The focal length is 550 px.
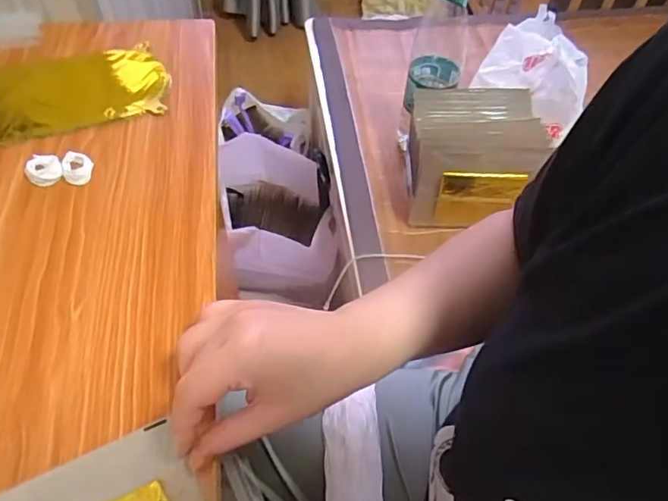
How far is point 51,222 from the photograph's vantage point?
18.01 inches

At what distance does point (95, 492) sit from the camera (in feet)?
1.082

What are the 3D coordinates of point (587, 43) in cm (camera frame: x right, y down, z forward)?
(56.8, -46.4, 121.6)

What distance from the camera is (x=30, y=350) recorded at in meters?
0.384

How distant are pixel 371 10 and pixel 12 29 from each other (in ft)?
4.946

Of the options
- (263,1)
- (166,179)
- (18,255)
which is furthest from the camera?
(263,1)

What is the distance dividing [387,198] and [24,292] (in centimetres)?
61.7

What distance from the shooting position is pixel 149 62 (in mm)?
579

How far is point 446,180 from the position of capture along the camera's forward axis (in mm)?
832

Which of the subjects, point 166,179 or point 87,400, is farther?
point 166,179

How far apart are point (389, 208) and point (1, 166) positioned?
1.869 feet

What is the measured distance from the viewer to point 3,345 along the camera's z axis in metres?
0.385

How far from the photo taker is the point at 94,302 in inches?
16.08

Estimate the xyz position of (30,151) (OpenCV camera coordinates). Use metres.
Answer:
(-0.271, -0.088, 0.494)

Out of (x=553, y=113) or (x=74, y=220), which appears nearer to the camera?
(x=74, y=220)

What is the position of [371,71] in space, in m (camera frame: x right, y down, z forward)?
(0.078, -0.366, 1.116)

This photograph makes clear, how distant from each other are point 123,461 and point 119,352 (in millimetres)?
76

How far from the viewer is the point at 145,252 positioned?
0.443 metres

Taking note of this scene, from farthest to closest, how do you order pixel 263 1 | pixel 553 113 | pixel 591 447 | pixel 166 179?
pixel 263 1, pixel 553 113, pixel 166 179, pixel 591 447

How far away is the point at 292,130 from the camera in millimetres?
1409

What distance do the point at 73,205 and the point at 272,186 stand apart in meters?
0.826

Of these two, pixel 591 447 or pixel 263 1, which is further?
pixel 263 1

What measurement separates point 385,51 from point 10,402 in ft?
3.328
